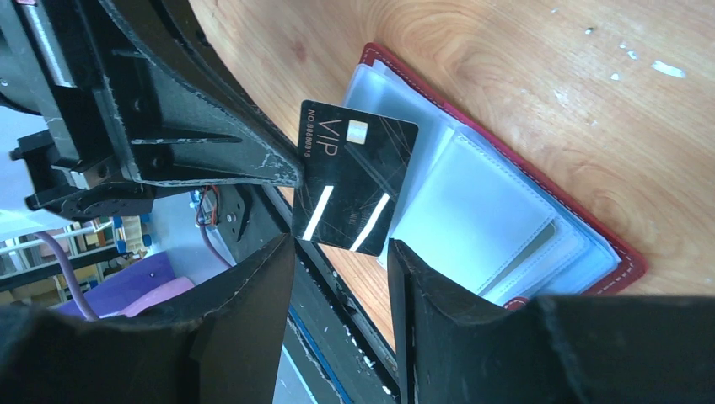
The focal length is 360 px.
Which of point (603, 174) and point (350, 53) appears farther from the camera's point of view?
point (350, 53)

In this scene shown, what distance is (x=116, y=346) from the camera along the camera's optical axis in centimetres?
4.4

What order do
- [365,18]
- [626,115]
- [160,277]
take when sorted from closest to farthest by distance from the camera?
[626,115], [365,18], [160,277]

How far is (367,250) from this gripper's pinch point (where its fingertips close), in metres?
0.05

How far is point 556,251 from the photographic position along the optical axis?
139 millimetres

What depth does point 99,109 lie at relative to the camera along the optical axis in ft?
0.51

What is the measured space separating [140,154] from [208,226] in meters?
0.30

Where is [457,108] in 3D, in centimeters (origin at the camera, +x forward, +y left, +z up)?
(16.7, -4.8, 4.2)

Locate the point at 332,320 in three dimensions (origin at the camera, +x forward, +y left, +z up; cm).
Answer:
(29.9, 1.8, -10.0)

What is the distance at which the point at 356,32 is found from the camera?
0.20m

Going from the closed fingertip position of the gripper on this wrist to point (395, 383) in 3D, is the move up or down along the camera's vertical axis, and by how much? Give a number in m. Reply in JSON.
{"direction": "down", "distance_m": 0.118}

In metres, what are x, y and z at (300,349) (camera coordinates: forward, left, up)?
(0.350, 0.052, -0.145)

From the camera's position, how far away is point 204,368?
61mm

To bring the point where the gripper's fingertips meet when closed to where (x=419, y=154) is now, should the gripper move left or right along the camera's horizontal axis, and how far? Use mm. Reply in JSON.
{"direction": "right", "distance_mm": 38}

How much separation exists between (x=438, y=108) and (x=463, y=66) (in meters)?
0.02

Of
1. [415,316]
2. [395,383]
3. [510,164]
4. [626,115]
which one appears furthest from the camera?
[395,383]

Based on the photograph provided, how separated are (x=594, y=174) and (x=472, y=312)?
0.10 m

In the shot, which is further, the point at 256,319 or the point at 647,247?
the point at 647,247

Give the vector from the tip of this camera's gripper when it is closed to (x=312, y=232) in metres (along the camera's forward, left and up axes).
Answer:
(0.048, 0.017, 0.000)

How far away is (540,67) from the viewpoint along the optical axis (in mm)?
137

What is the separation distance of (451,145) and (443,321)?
4.53 inches

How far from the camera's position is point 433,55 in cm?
16.9

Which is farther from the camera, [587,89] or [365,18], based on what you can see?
[365,18]

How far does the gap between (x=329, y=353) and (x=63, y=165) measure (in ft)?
0.79

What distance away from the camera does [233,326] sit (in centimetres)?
7.5

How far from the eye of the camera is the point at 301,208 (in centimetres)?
19.3

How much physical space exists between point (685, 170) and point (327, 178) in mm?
137
